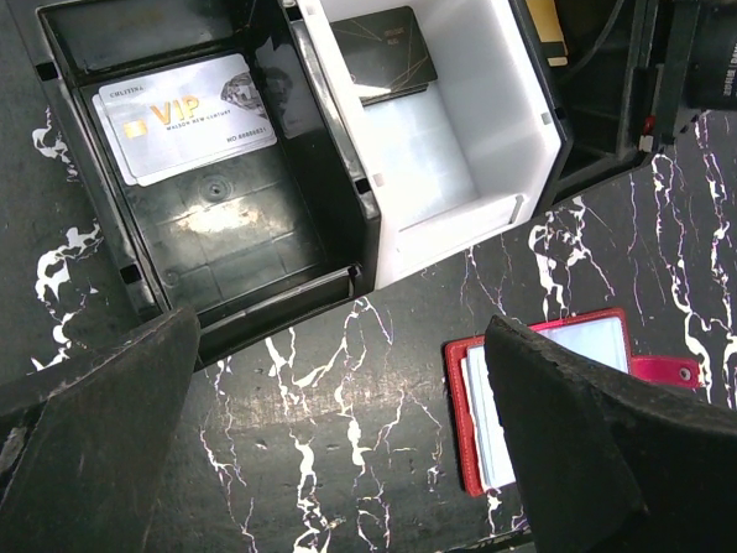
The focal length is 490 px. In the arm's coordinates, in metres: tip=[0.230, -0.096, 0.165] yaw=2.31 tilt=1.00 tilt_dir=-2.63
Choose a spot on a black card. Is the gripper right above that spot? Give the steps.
Black card: at (382, 45)
Spot straight below the gripper: (274, 312)
Gap right in the picture ≈ 0.076 m
Gap up in the picture ≈ 0.176 m
Picture right, in the arm's axes = (cos(yaw), sin(yaw)) = (cos(2.31), sin(2.31)) = (-0.674, 0.739)
Picture up, in the arm's axes = (-sin(yaw), cos(yaw)) = (-0.739, -0.674)
Move = gap right × picture right + gap up × picture up = 0.076 × (-0.674, 0.739) + 0.176 × (-0.739, -0.674) = (-0.181, -0.062) m
New position = tip + move = (0.230, -0.096) + (-0.181, -0.062) = (0.049, -0.158) m
Distance to move = √((-0.181)² + (-0.062)²) = 0.191 m
Lined up (within 0.02 m)? 0.191 ≥ 0.02, so no
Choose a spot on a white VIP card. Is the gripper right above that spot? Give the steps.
White VIP card: at (189, 116)
Spot straight below the gripper: (274, 312)
Gap right in the picture ≈ -0.044 m
Gap up in the picture ≈ 0.112 m
Picture right, in the arm's axes = (cos(yaw), sin(yaw)) = (cos(2.31), sin(2.31)) = (-0.674, 0.739)
Picture up, in the arm's axes = (-sin(yaw), cos(yaw)) = (-0.739, -0.674)
Move = gap right × picture right + gap up × picture up = -0.044 × (-0.674, 0.739) + 0.112 × (-0.739, -0.674) = (-0.053, -0.108) m
New position = tip + move = (0.230, -0.096) + (-0.053, -0.108) = (0.177, -0.204) m
Distance to move = √((-0.053)² + (-0.108)²) = 0.120 m
Lined up (within 0.02 m)? 0.120 ≥ 0.02, so no
